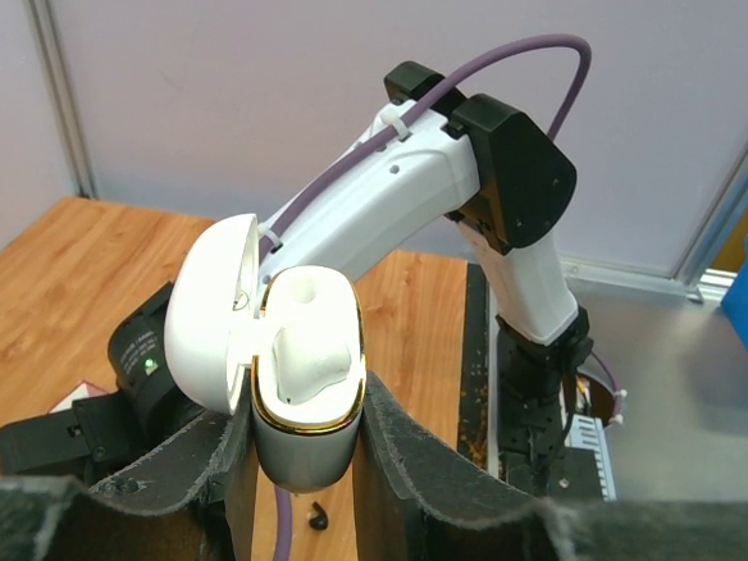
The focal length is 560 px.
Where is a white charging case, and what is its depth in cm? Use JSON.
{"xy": [286, 333], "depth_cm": 10.6}
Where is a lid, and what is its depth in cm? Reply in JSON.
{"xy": [214, 301], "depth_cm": 10.1}
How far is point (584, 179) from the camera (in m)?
0.799
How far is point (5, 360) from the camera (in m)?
0.681
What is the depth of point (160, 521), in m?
0.041
